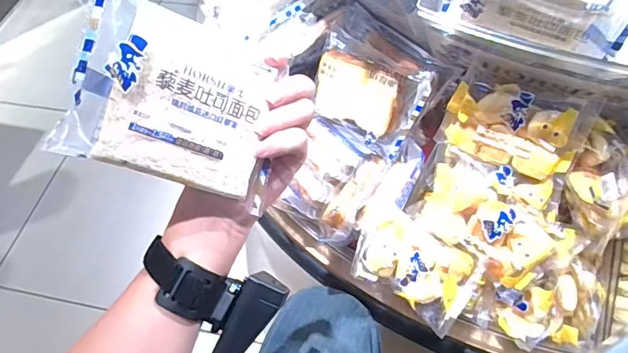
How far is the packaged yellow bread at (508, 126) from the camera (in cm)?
46.1
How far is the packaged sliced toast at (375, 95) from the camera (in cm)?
53.9
